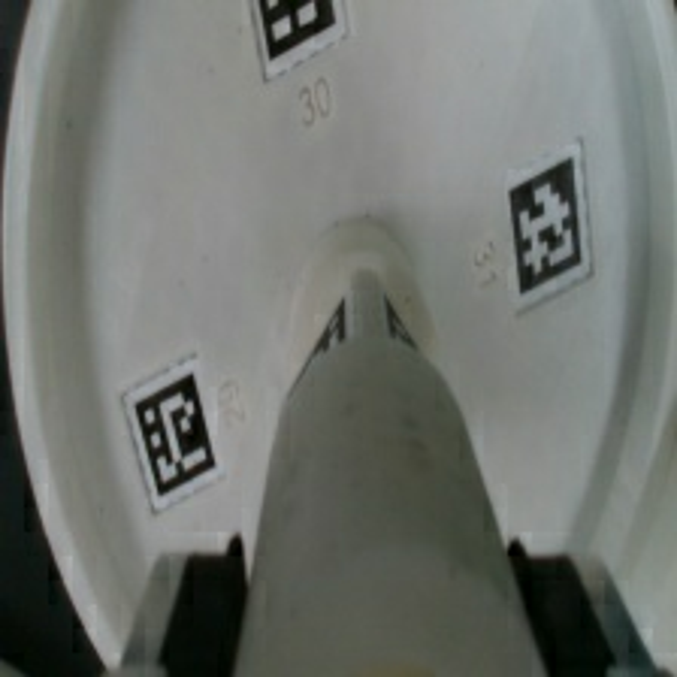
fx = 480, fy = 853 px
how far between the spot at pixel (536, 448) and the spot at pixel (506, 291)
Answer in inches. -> The distance is about 1.4 inches.
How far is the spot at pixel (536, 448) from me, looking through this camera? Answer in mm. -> Roughly 166 millimetres.
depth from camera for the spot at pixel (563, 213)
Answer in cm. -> The depth is 15.2 centimetres.
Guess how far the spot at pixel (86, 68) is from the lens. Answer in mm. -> Close to 136 millimetres.
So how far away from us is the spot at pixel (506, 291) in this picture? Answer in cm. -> Around 15.6 centimetres.
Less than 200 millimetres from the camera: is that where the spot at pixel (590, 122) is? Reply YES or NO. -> YES
